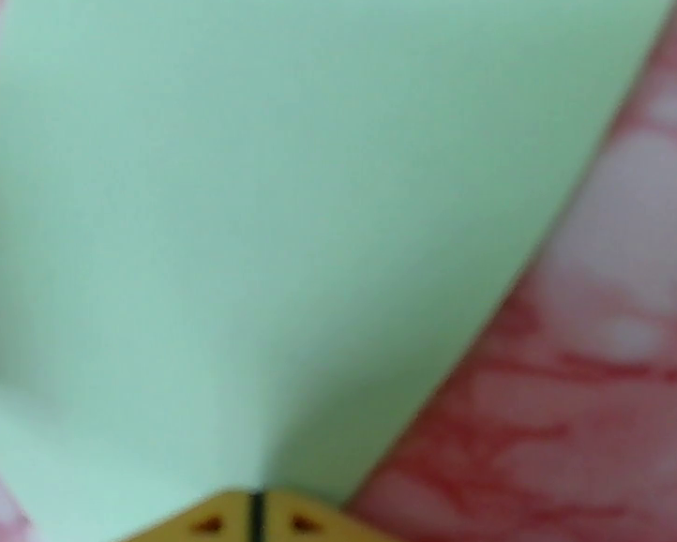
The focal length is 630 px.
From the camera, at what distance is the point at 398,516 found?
0.086m

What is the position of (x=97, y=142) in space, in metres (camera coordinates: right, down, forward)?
(-0.039, -0.021, 0.096)

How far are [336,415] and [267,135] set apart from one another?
0.129 ft

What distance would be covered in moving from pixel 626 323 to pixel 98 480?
0.349 ft

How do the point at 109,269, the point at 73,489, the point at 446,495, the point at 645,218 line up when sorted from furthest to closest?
the point at 73,489 > the point at 109,269 > the point at 446,495 > the point at 645,218

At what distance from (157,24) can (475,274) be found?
0.057 m

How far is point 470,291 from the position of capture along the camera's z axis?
2.86 inches

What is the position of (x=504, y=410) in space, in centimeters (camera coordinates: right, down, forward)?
(2.1, 1.7, 7.4)

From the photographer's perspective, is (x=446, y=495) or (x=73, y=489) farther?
(x=73, y=489)

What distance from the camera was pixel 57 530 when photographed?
13.8 centimetres

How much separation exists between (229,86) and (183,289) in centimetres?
3.2

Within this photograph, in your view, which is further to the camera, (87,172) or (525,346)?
(87,172)

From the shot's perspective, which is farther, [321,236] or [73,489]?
[73,489]

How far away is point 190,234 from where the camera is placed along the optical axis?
91mm

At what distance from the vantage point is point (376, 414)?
0.271 ft

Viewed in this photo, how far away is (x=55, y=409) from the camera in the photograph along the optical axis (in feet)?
0.400

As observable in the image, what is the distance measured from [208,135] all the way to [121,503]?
8.0cm

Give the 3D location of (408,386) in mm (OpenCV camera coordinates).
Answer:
(9, 15, 79)

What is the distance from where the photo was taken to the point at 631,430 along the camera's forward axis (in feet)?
0.220

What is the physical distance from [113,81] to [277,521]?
71mm

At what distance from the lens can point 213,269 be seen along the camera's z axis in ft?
0.297

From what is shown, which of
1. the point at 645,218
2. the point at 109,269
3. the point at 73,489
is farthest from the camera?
the point at 73,489

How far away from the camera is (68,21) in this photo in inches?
3.69
